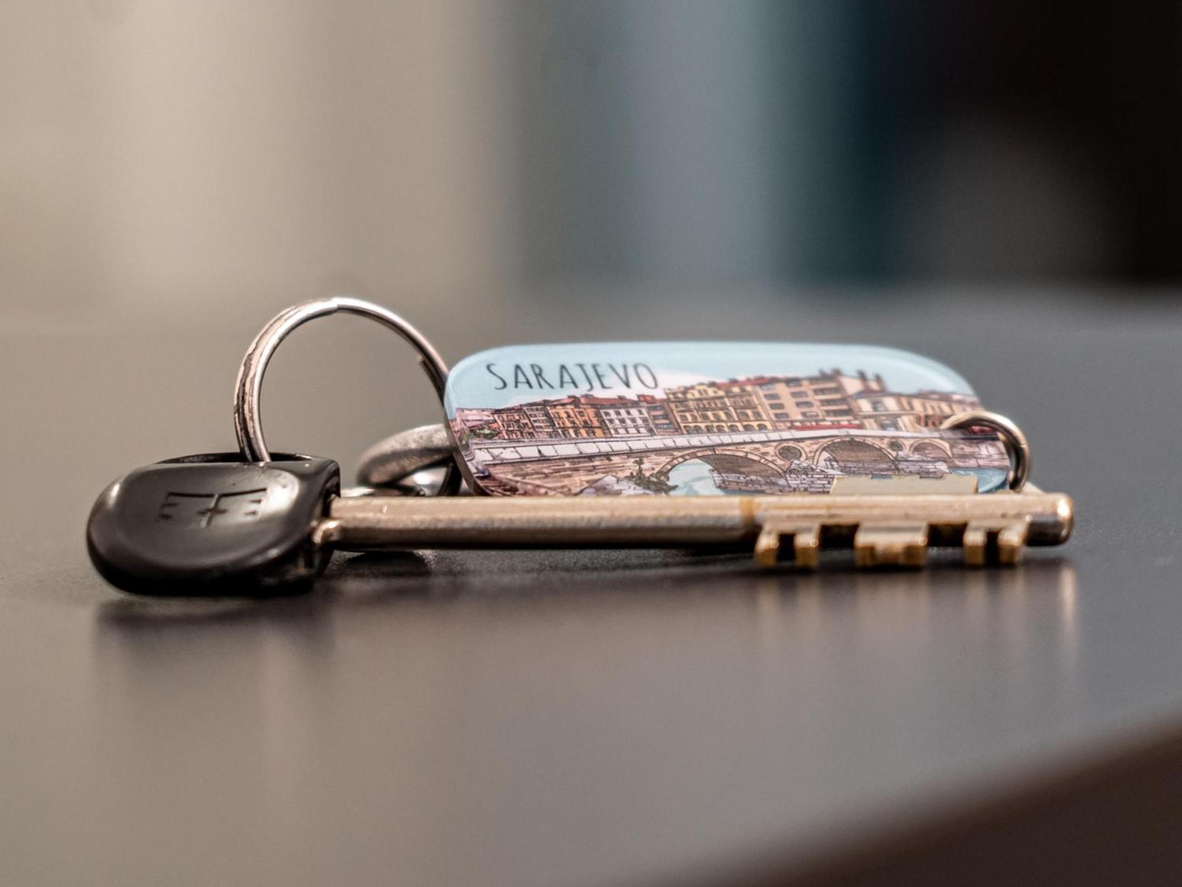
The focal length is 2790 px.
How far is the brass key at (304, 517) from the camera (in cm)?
28.5
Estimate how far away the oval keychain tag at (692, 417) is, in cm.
29.8
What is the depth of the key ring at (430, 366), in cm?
29.6
